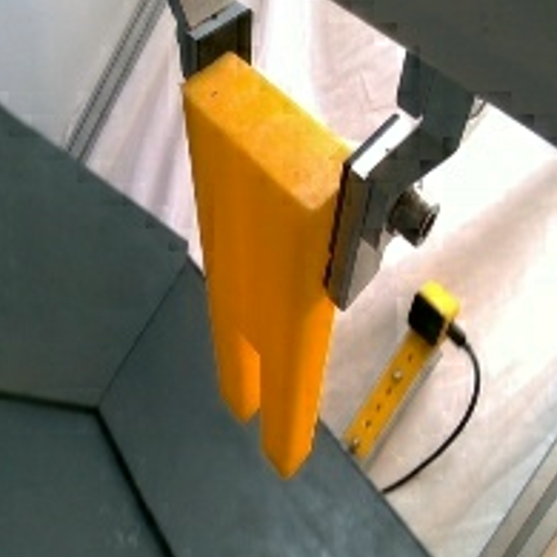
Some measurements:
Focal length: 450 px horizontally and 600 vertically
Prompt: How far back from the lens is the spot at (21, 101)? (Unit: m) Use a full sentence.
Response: Measured from the camera, the spot at (21, 101) is 0.882m away.

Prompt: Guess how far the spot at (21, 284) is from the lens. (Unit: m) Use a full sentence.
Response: The spot at (21, 284) has a depth from the camera of 0.423m.

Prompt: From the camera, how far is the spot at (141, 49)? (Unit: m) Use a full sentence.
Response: Measured from the camera, the spot at (141, 49) is 0.958m away.

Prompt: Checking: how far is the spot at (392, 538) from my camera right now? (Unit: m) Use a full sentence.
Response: In camera coordinates, the spot at (392, 538) has a depth of 0.447m.

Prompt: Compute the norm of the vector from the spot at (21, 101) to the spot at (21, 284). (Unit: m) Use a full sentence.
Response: distance from the spot at (21, 101) to the spot at (21, 284) is roughly 0.600m

